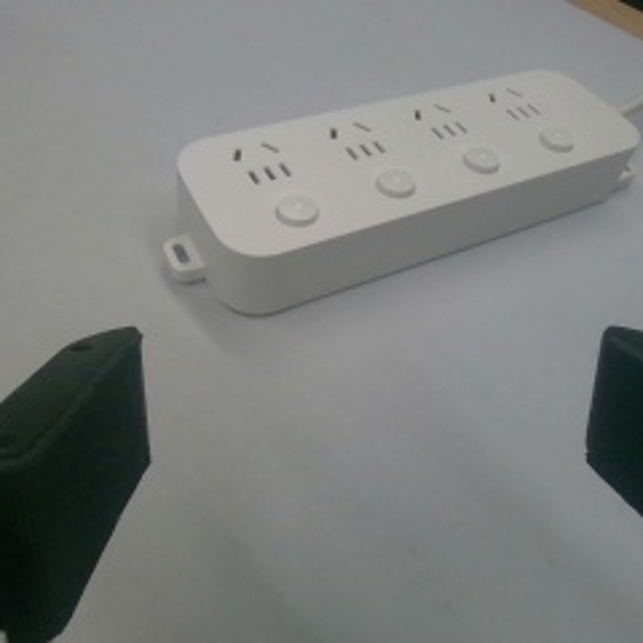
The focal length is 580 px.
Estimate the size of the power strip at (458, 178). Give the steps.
Actual size ≈ 20.7 cm
Opposite edges: (170, 239), (639, 141)
Size in the image = √((639 − 170)² + (239 − 141)²) = 479 px
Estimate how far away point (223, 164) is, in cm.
21.6
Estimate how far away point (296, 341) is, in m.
0.21
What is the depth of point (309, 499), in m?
0.17
